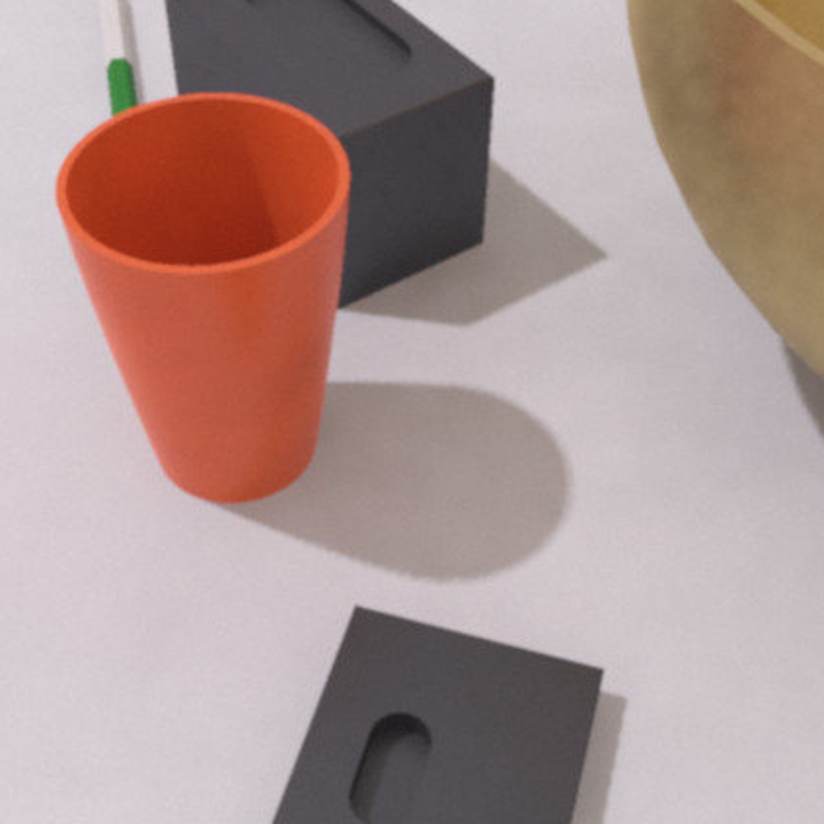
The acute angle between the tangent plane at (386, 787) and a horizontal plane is 0 degrees.
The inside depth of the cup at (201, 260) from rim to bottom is 3 inches.
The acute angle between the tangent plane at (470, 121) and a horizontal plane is 90 degrees.
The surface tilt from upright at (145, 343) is 6 degrees.
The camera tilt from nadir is 42 degrees.
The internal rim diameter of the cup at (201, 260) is 2 inches.
